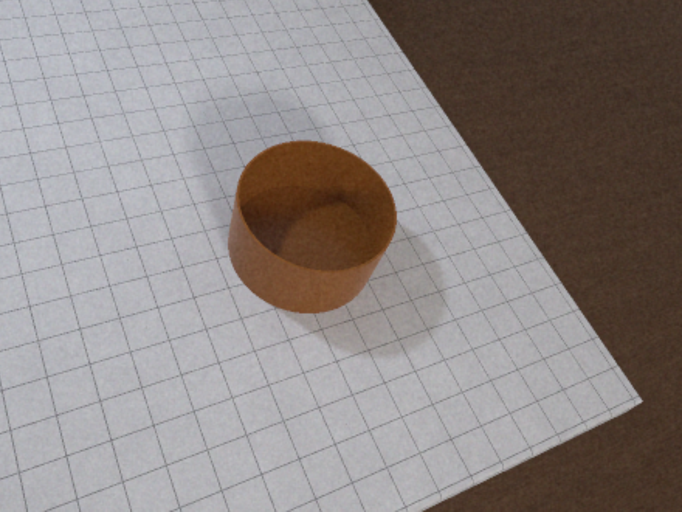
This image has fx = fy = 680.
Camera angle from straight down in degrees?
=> 36°
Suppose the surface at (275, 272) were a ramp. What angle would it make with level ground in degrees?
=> 89°
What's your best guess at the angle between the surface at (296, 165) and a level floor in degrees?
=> 89°
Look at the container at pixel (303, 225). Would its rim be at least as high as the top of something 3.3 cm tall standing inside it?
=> yes
